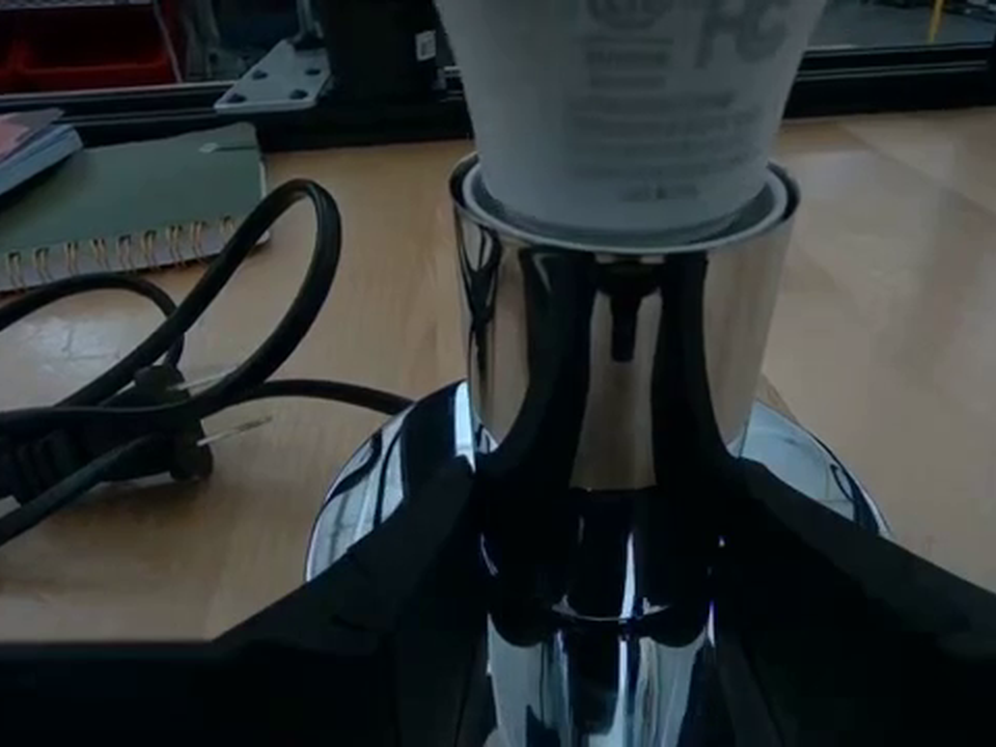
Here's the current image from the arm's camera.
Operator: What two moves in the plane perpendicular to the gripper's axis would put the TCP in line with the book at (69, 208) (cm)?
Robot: Left by 22.5 cm, up by 2.4 cm.
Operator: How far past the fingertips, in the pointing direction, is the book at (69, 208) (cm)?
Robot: 21.3 cm.
